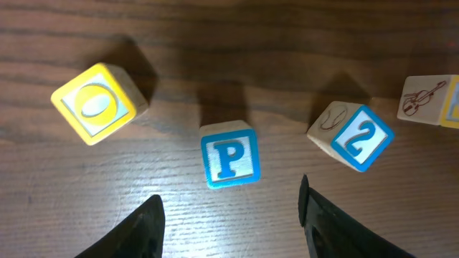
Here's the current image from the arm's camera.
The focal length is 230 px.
**Question:** To drag the yellow block at pixel [450, 112] away from the yellow-faced cube at pixel [99, 101], should I pull it leftward in the picture?
**Answer:** no

**Question:** In a horizontally flipped copy of this photo, which side of the pale-sided cube at pixel [349, 132] would the yellow block at pixel [450, 112] be on: right or left?
**Answer:** left

**Question:** If something were placed exactly halfway between the yellow-faced cube at pixel [99, 101] and the pale-sided cube at pixel [349, 132], would it appear to the left of the yellow-faced cube at pixel [99, 101]?
**Answer:** no

